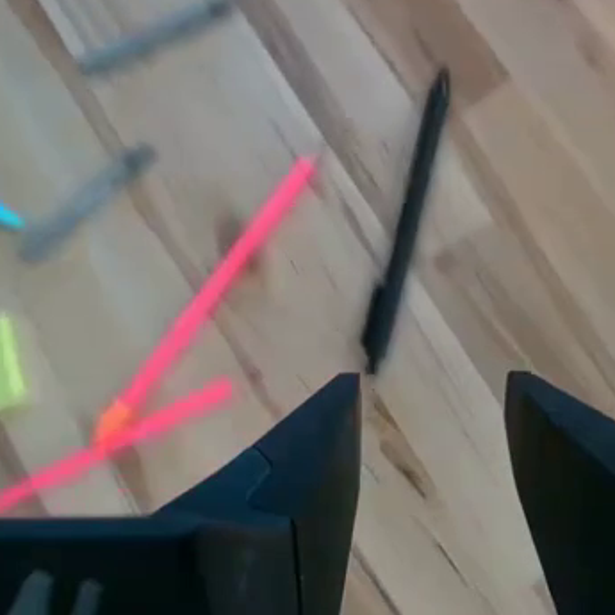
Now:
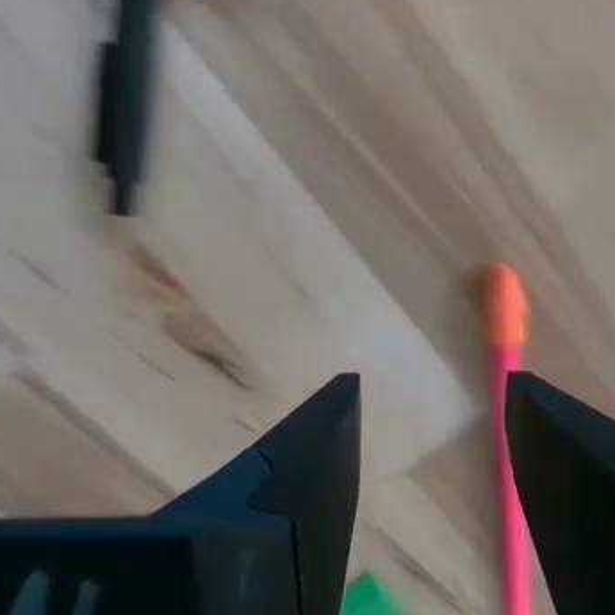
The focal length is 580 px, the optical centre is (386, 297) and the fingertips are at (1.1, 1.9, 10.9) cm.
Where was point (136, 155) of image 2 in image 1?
[384, 344]
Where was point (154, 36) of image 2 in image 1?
[404, 279]
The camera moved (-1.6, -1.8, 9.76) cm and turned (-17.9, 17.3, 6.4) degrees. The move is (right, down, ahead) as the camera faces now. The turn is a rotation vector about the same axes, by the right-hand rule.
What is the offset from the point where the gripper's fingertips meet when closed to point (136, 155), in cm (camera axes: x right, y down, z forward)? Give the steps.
Match in image 1: (384, 344)
Lens distortion: small
With the camera's turn undone = (384, 344) rotated by (17.9, -17.3, -6.4) degrees = (195, 167)
Shift in x = 195 − 136 = 59 px
Pixels from centre = 195 − 386 = -191 px
Depth = (focal length × move right − pixels from centre × move ahead) ÷ shift = (580 × (-1.6) − (-191) × 9.76) ÷ 59 = (-928 − (-1864.16)) ÷ 59 = 936.16 ÷ 59 = 15.9 cm
Right of the camera = (x − centre x) × depth ÷ focal length = (136 − 386) × 15.9 ÷ 580 = -6.9 cm
Down from the camera = (y − centre y) × depth ÷ focal length = (155 − 297) × 15.9 ÷ 580 = -3.9 cm
From the fingertips = (right, down, depth) − fingertips = (-6.9, -3.9, 15.9) − (1.1, 1.9, 10.9) = (-8.0, -5.8, 5.0) cm
Would the fingertips close on that exact spot? no
